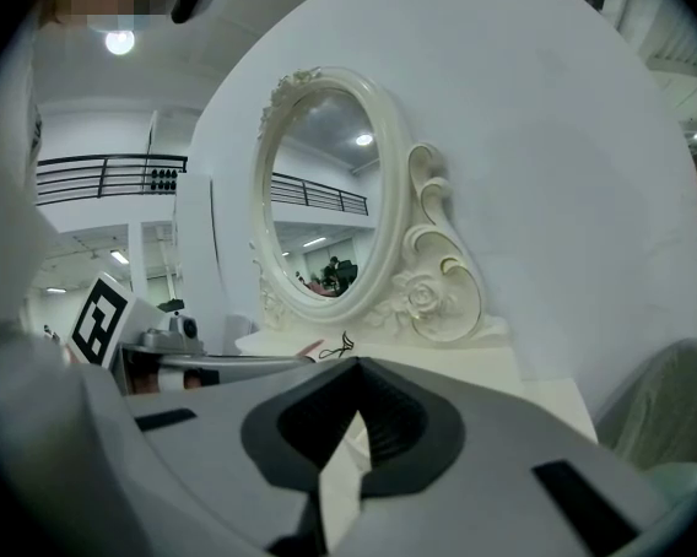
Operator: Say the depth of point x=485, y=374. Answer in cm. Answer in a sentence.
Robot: The estimated depth of point x=485, y=374 from the camera is 18.6 cm.
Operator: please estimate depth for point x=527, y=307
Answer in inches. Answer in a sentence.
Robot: The estimated depth of point x=527, y=307 from the camera is 8.2 in.
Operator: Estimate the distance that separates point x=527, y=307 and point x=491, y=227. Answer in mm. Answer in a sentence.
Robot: Point x=527, y=307 and point x=491, y=227 sit about 136 mm from each other.
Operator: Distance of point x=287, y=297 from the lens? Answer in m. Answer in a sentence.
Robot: Point x=287, y=297 lies at roughly 0.508 m from the camera.
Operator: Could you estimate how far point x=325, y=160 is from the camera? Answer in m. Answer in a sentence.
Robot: Point x=325, y=160 has a depth from the camera of 0.406 m.
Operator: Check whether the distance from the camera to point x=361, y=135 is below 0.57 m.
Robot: Yes.
